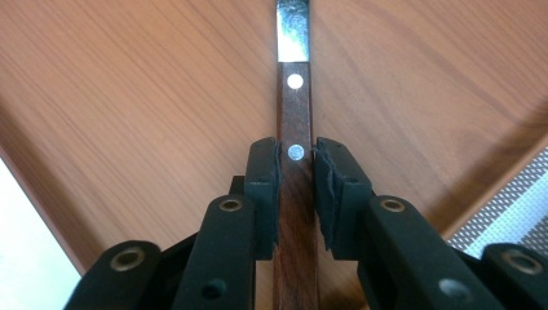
What's the camera depth reading for pixel column 129, row 92? 12.3 cm
Looking at this photo, what's the depth of pixel column 482, row 25? 12.4 cm
Would you say pixel column 89, row 162 lies more than 28 cm from where the camera is? Answer yes or no. no
Measure pixel column 129, row 92 to pixel column 482, row 25, straight line. 15.9 cm
Tell me the distance between the camera and pixel column 180, row 76. 12.3 cm
How far off is pixel column 158, row 128 from whoever took this picture? 11.9 cm
Depth estimate for pixel column 122, row 49, please. 12.6 cm
